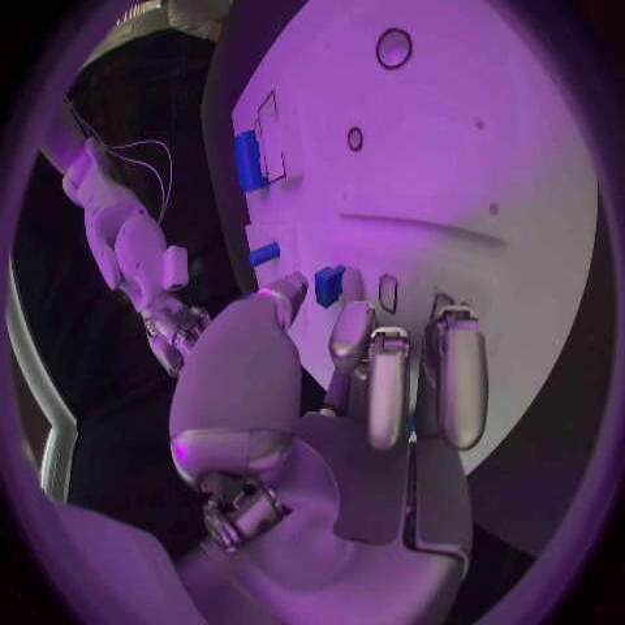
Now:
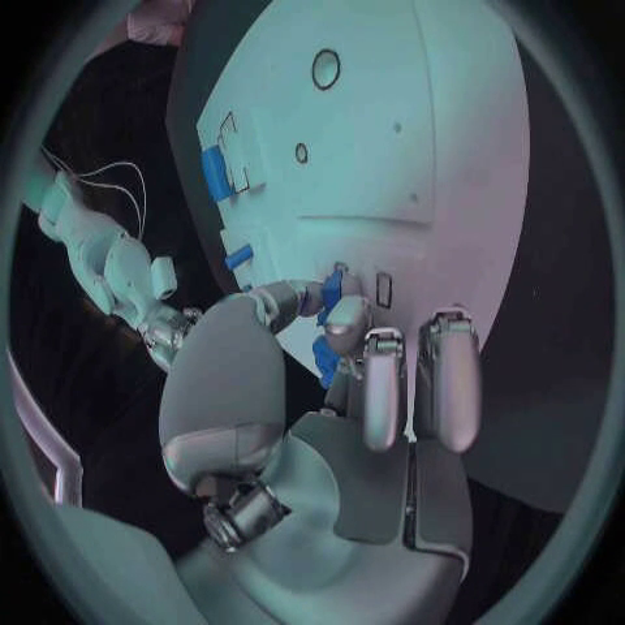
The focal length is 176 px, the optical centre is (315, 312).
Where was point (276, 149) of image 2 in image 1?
[322, 134]
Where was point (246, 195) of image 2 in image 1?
[280, 187]
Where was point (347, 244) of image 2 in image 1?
[399, 253]
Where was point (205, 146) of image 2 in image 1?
[238, 131]
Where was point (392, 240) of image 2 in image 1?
[457, 256]
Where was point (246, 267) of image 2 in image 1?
[270, 267]
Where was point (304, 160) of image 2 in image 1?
[357, 148]
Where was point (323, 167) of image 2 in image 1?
[381, 157]
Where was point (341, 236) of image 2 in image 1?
[393, 243]
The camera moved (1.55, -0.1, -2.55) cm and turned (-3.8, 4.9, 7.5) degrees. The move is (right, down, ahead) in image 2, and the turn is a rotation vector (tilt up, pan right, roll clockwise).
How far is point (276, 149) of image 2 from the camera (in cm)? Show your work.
Same point in image 1: (322, 134)
Lens distortion: too large to triangulate
Depth ≈ 12.6 cm
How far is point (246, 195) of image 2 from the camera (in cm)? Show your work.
Same point in image 1: (280, 187)
Lens distortion: too large to triangulate
Depth ≈ 19.6 cm
